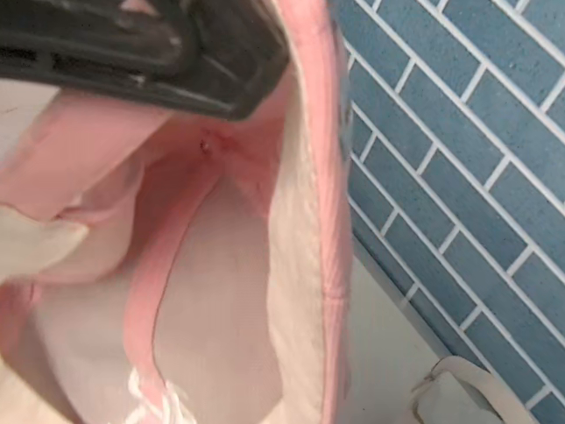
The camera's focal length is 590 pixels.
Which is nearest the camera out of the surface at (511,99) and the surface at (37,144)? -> That would be the surface at (37,144).
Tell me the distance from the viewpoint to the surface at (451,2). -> Estimated at 50.7 centimeters.
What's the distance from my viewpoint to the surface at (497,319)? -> Roughly 53.3 centimeters from the viewpoint.
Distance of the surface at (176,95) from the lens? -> The depth is 9.4 centimeters.
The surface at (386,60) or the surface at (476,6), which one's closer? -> The surface at (476,6) is closer.
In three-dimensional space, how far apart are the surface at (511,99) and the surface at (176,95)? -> approx 44.6 centimeters
